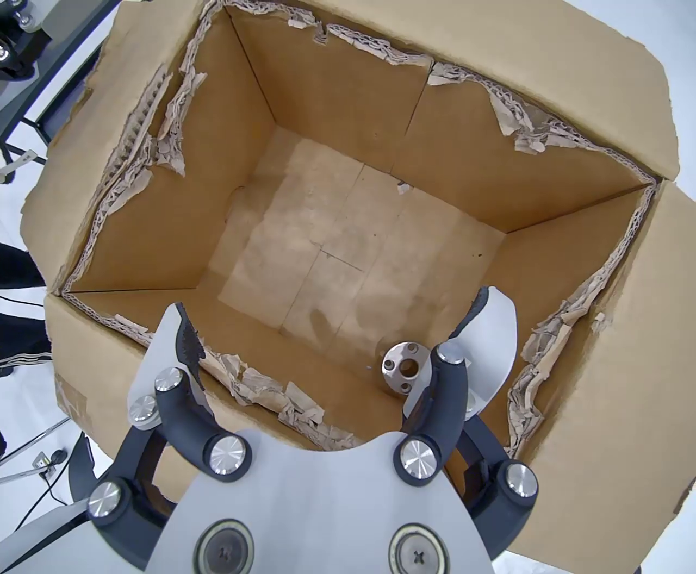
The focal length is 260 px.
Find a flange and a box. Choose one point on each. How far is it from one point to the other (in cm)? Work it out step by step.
Flange: pixel (394, 374), depth ≈ 27.1 cm
Box: pixel (338, 109), depth ≈ 22.1 cm
Offset in the image plane ≈ 25.4 cm
Depth offset = 27.1 - 22.1 = 5.0 cm
Straight-line distance = sqrt(offset in the image plane^2 + depth offset^2) = sqrt(25.4^2 + 5.0^2) = 25.9 cm
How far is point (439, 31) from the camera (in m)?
0.141
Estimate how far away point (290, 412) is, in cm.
15.8
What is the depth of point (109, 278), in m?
0.190
